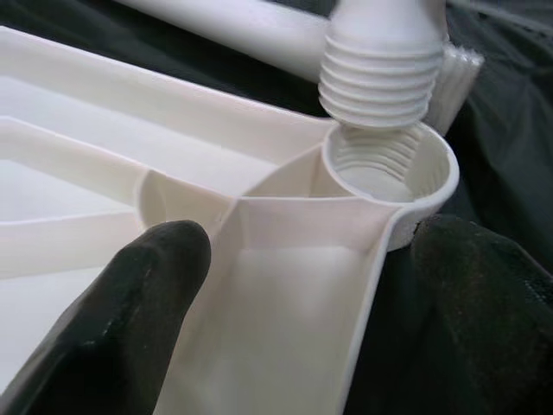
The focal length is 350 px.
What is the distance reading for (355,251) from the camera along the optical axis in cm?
16.5

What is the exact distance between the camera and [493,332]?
69mm

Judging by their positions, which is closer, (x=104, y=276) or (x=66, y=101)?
(x=104, y=276)

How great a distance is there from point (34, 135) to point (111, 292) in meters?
0.16

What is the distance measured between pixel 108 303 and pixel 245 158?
0.13 meters

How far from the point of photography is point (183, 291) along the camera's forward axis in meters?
0.09

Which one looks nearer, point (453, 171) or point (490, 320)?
point (490, 320)

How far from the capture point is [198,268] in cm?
9.9

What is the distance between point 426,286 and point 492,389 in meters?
0.03

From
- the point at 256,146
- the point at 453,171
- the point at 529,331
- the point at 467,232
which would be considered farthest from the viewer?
the point at 256,146

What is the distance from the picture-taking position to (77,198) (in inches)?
6.44

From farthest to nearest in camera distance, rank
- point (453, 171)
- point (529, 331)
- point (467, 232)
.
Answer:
point (453, 171) → point (467, 232) → point (529, 331)

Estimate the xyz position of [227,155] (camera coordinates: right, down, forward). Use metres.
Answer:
(-0.028, -0.028, 0.195)

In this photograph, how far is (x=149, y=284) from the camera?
6.4cm

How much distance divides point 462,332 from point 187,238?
6.9 centimetres

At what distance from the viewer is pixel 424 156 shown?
0.506 feet

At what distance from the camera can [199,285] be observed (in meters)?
0.11

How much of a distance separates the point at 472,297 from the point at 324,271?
0.09 metres

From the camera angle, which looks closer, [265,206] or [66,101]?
[265,206]

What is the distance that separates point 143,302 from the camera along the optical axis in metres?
0.06

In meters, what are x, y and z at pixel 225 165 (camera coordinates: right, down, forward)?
(-0.028, -0.021, 0.186)

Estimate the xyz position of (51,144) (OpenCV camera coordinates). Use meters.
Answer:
(-0.114, -0.031, 0.177)
